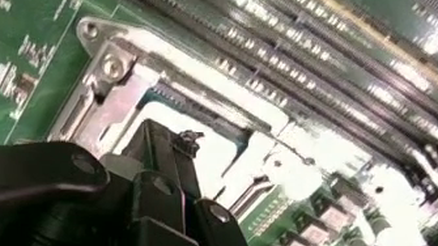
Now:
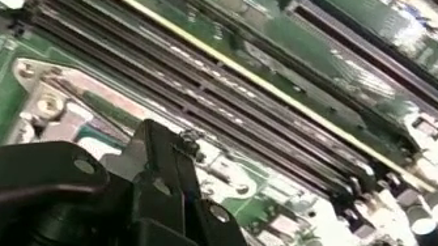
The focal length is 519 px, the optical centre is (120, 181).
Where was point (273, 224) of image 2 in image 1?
[338, 201]
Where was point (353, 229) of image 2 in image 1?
[431, 200]
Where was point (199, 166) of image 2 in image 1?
[267, 135]
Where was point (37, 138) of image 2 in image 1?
[97, 105]
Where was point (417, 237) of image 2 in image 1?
out of view
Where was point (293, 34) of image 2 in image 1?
out of view
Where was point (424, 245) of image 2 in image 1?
out of view
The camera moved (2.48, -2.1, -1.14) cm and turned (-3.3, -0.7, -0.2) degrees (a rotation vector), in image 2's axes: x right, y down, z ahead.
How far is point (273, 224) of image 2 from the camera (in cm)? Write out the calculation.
In image 1: (338, 201)
Lens distortion: small
Without the rotation = (338, 201) rotated by (3.3, 0.7, 0.2) degrees = (345, 172)
Shift in x = 345 - 273 = 72 px
Pixels from centre = 345 - 120 = 225 px
Depth = (focal length * move right - pixels from centre * move ahead) / shift = (519 * 2.48 - 225 * (-1.14)) / 72 = (1287.12 - (-256.5)) / 72 = 1543.62 / 72 = 21.4 cm
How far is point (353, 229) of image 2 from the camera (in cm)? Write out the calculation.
In image 1: (431, 200)
Lens distortion: small
Without the rotation = (431, 200) rotated by (3.3, 0.7, 0.2) degrees = (440, 171)
Shift in x = 440 - 353 = 87 px
Pixels from centre = 440 - 120 = 320 px
Depth = (focal length * move right - pixels from centre * move ahead) / shift = (519 * 2.48 - 320 * (-1.14)) / 87 = (1287.12 - (-364.8)) / 87 = 1651.92 / 87 = 19.0 cm
